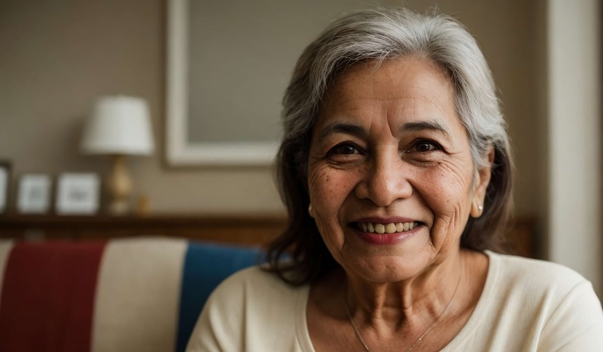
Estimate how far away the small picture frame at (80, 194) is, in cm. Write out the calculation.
Edges: (55, 193), (100, 193)
True size: about 28.5 cm
Size in the image = 100 - 55 = 45 px
Focal length: about 540 px
Distance = focal length * true size / size in the image = 540 * 28.5 / 45 = 342.0 cm
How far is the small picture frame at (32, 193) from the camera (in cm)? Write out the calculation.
Edges: (33, 173), (33, 213)
True size: about 26.3 cm
Size in the image = 213 - 173 = 40 px
Distance = focal length * true size / size in the image = 540 * 26.3 / 40 = 355.1 cm
